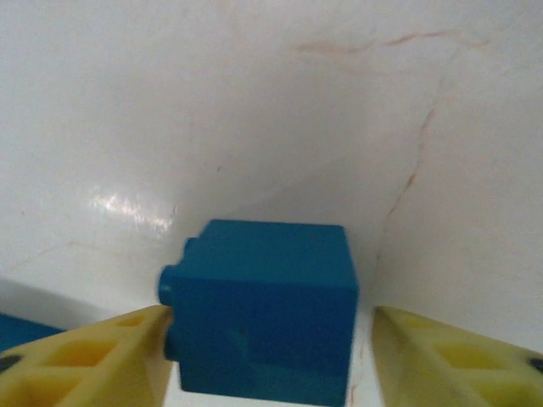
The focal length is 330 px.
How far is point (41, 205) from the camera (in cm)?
10.2
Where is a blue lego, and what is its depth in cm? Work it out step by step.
Location: (260, 294)
Edge pixels: (159, 299), (354, 318)
Apparent span = sqrt((354 - 159)^2 + (318 - 299)^2) = 196 px
Real span: about 4.4 cm
Distance from the camera = focal length * real span / apparent span = 330 * 4.4 / 196 = 7.4 cm
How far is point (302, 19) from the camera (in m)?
0.079
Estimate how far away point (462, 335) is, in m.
0.074
